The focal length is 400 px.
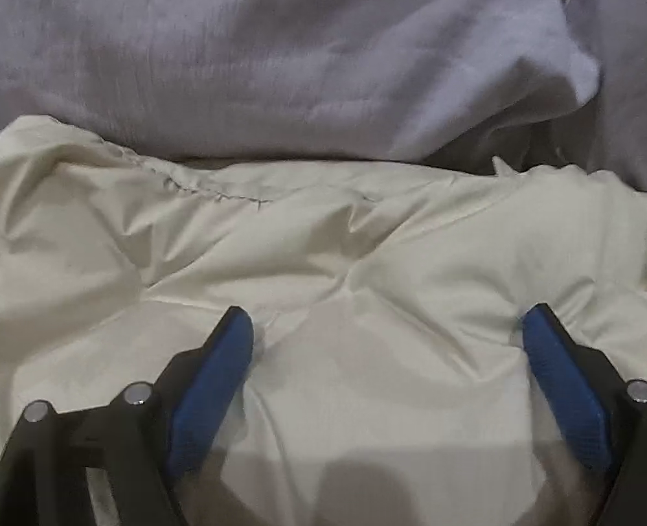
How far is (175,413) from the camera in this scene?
7.7cm

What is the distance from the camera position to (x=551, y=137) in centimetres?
19.3

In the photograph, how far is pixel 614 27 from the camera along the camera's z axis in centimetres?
13.6

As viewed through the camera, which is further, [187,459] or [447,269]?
[447,269]

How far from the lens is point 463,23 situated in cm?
14.5

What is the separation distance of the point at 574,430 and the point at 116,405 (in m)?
0.102

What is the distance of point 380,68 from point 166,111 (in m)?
0.095

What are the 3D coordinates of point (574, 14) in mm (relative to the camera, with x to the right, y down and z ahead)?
(135, -135, 155)

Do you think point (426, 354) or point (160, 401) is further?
point (426, 354)

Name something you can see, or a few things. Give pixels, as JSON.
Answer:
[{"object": "cream puffer jacket", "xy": [390, 254]}]

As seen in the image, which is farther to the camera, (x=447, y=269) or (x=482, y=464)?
(x=447, y=269)

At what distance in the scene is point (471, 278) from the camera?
0.111 meters

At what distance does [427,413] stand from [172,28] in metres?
0.162

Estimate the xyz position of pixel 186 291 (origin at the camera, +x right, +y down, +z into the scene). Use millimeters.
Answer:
(-49, 11, 136)

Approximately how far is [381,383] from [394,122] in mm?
113

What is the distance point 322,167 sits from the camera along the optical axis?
0.544 feet

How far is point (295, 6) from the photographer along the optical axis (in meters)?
0.133

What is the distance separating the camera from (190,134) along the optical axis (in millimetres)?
163
